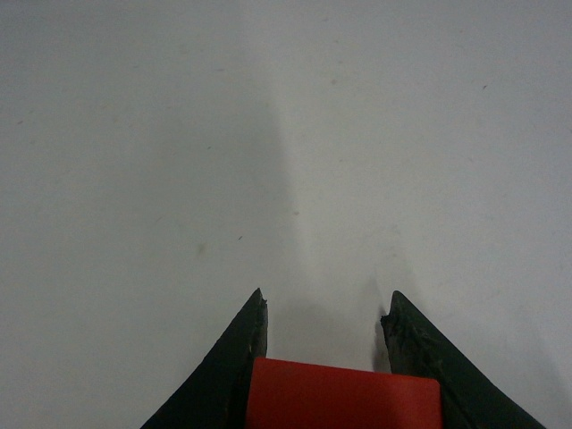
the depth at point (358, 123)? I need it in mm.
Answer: 146 millimetres
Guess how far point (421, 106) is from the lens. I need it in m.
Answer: 0.149 metres
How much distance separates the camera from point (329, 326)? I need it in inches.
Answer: 4.3 inches
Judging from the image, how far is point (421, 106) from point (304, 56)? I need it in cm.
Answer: 5.9 centimetres
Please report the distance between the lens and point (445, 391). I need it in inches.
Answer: 2.6 inches
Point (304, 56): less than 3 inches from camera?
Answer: no
